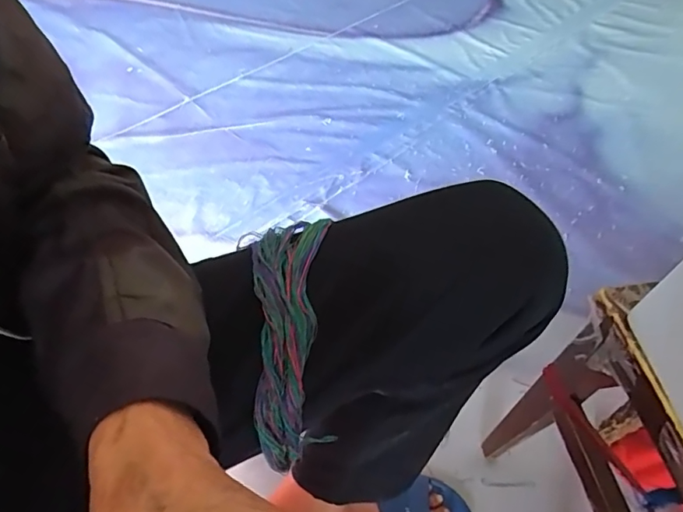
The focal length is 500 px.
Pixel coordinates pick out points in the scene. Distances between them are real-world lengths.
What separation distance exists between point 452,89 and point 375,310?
1157 millimetres

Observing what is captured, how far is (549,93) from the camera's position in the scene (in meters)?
1.333

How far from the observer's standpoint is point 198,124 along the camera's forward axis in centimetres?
118.2

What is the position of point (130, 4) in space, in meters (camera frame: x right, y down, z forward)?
(-0.628, -0.750, 1.485)

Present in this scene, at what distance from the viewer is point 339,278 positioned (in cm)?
33.4

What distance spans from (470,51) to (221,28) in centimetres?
71.1

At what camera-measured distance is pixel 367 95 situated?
1.289 meters

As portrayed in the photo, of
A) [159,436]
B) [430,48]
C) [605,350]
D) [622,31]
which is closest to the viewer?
[159,436]

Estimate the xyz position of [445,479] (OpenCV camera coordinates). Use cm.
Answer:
(15.5, 33.4, 74.3)

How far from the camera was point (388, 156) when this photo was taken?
1.172m

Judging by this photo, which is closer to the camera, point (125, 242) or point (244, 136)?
point (125, 242)

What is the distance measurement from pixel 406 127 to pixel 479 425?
29.07 inches

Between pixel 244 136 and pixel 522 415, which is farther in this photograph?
pixel 244 136

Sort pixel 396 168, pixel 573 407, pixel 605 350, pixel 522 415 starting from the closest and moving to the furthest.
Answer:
pixel 605 350 < pixel 573 407 < pixel 522 415 < pixel 396 168

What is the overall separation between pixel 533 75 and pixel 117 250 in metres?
1.441

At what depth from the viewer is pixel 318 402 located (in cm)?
34.8

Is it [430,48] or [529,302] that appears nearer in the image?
[529,302]

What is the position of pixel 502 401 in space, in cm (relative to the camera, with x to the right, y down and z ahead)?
(26.0, 23.5, 80.6)

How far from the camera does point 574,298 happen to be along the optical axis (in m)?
0.932

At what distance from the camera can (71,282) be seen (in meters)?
0.258

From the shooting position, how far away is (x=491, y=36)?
151.3 centimetres

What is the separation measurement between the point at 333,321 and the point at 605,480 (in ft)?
1.158

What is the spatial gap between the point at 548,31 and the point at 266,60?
91.9 cm
